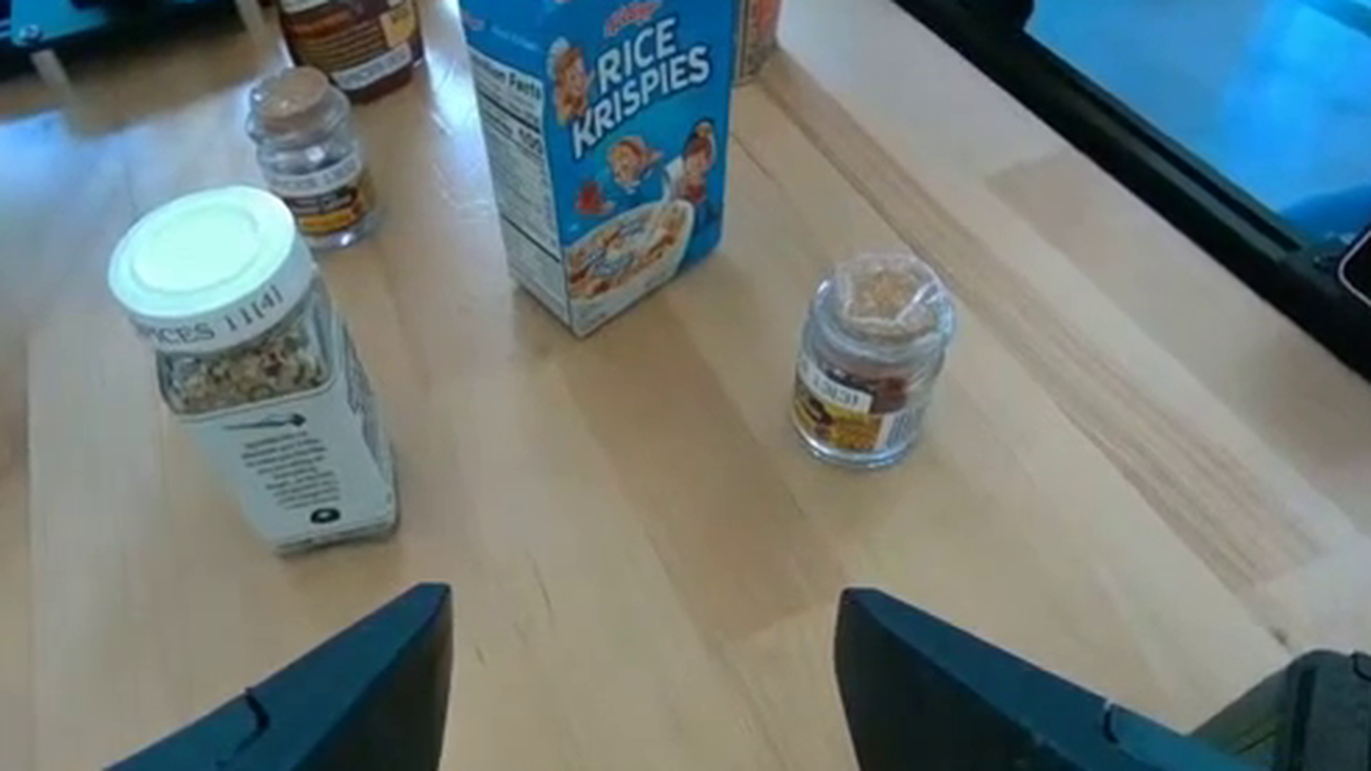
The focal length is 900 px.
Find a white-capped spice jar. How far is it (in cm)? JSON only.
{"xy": [221, 290], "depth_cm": 20.0}
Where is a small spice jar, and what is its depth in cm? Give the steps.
Location: (880, 321)
Endpoints: (834, 460), (904, 254)
Apparent span = √((904 - 834)² + (460 - 254)²) = 218 px
Physical span ≈ 6.5 cm
Depth = focal length · physical span / apparent span = 900 · 6.5 / 218 = 26.8 cm
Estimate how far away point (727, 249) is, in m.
0.348
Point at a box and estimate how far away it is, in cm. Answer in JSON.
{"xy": [596, 32], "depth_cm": 24.5}
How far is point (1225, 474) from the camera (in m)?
0.271
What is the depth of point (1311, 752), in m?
0.147
